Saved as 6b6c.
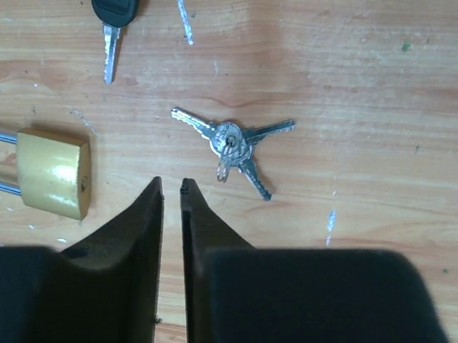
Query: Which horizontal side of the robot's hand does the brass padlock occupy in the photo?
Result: left
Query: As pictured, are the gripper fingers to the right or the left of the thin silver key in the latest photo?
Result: right
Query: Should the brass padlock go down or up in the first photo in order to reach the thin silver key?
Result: up
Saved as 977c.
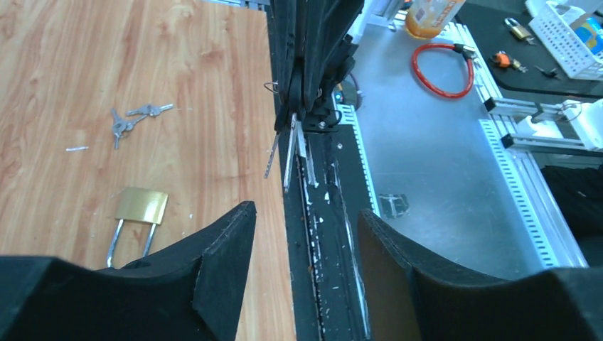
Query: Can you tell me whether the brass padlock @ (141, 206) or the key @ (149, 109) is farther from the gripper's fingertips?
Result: the key
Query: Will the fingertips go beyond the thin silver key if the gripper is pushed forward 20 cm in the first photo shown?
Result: yep
